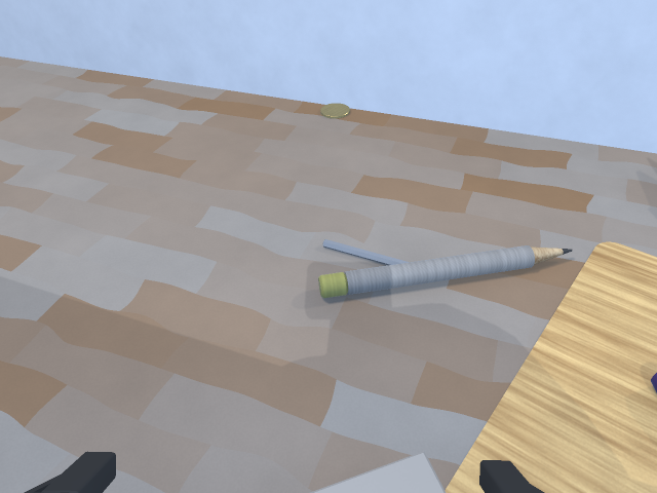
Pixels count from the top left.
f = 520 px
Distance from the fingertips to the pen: 0.120 meters.
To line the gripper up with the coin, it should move 0.018 meters to the right and 0.164 meters up.
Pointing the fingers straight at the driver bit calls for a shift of 0.027 meters to the right and 0.061 meters up.
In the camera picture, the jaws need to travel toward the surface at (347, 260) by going up.
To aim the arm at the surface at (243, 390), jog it 0.024 meters to the left and 0.008 meters up.
